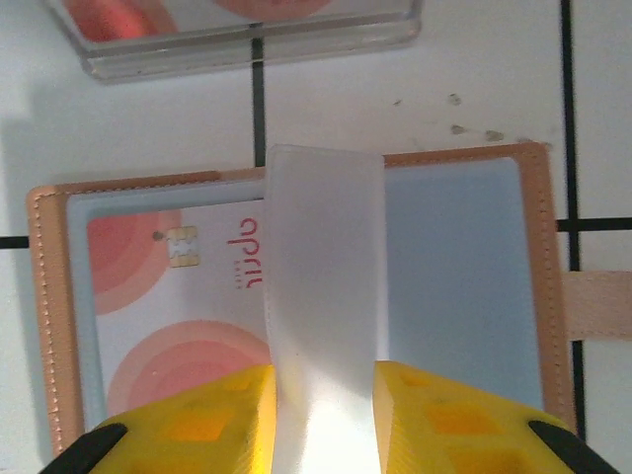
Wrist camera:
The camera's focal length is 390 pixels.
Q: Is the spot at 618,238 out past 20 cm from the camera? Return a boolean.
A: False
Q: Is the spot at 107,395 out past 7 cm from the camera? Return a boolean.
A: True
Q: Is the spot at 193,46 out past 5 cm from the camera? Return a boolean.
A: True
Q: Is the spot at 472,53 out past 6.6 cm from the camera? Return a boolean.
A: True
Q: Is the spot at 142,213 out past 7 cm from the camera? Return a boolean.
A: True
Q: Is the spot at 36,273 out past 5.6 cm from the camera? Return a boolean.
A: True
